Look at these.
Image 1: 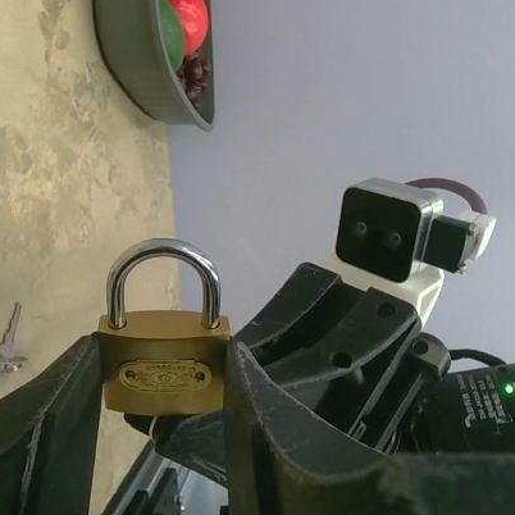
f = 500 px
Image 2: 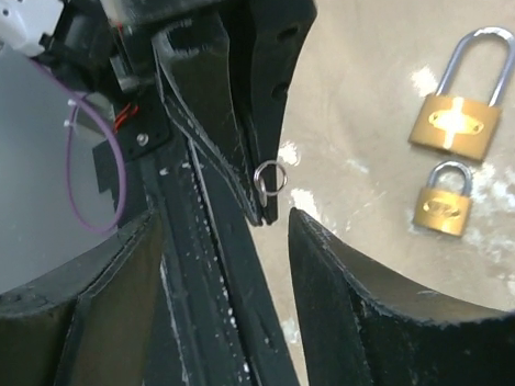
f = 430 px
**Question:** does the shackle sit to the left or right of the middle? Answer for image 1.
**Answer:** left

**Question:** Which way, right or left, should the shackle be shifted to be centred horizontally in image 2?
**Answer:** left

